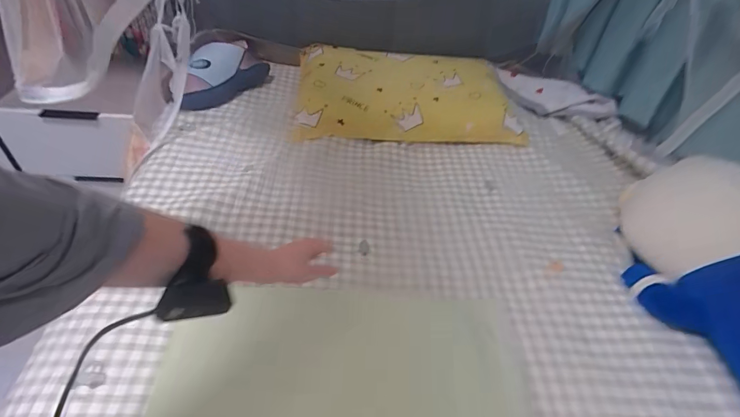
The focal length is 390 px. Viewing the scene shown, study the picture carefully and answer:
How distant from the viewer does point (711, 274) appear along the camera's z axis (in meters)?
0.67

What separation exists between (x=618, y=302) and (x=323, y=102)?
0.83 m

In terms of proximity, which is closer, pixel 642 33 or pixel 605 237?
pixel 605 237

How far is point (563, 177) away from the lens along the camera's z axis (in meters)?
1.02

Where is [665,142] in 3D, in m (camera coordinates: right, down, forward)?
(0.717, -0.161, 0.959)

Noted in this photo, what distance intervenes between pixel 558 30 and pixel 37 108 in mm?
1589

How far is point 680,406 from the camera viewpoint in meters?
0.62

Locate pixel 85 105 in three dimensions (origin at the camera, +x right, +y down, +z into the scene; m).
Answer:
(-0.748, -0.272, 1.039)

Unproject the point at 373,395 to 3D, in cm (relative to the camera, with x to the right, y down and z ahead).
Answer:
(0.5, 27.0, 57.1)

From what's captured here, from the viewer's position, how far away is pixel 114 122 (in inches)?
41.43

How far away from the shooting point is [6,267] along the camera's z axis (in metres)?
0.26

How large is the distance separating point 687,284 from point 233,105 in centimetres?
111.3

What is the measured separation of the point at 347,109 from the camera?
106.9 cm

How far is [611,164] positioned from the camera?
1.03 metres

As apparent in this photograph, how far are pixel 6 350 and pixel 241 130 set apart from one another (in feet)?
2.91

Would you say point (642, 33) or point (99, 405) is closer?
point (99, 405)

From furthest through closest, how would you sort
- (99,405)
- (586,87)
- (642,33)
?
1. (586,87)
2. (642,33)
3. (99,405)

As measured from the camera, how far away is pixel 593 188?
0.99m

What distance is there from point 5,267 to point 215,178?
2.166ft

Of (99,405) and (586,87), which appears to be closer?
(99,405)

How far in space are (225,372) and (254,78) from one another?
2.794ft

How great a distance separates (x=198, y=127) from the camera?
1.05 metres

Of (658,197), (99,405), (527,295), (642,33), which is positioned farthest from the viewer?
(642,33)
